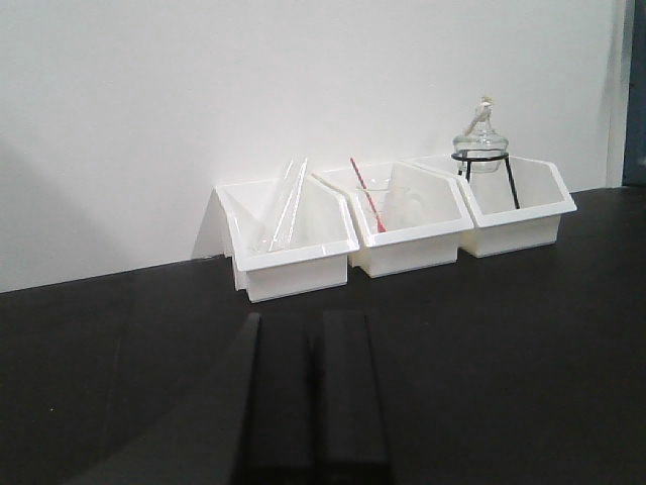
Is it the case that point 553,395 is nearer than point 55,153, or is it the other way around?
point 553,395

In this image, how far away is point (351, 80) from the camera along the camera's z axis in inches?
31.40

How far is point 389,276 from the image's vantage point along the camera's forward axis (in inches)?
25.95

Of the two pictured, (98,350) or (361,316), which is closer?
(361,316)

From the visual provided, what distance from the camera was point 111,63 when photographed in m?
0.697

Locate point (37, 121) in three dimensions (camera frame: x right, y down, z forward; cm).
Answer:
(-37.7, -13.4, 69.0)

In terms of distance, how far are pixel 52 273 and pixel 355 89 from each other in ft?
1.780

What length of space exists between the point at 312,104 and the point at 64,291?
0.461 meters

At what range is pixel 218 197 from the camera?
0.710 metres

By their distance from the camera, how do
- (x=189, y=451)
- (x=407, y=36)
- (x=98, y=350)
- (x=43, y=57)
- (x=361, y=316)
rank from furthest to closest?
1. (x=407, y=36)
2. (x=43, y=57)
3. (x=98, y=350)
4. (x=361, y=316)
5. (x=189, y=451)

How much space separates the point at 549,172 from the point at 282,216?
0.395 metres

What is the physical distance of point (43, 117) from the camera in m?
0.691

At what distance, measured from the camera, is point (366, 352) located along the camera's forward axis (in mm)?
96

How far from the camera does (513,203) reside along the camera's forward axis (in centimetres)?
78.1

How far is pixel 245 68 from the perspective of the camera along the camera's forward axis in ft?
2.451

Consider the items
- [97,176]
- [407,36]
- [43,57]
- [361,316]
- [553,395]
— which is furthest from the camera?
[407,36]

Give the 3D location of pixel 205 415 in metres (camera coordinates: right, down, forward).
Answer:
(-0.016, 0.030, 0.077)

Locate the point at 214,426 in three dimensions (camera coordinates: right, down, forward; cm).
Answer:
(-1.4, 3.1, 7.4)

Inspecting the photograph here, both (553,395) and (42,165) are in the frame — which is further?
(42,165)

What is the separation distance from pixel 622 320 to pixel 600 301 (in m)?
0.044

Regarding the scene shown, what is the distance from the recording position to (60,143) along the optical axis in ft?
2.310

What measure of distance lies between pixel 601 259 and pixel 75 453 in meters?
0.635

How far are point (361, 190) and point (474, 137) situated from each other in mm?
198
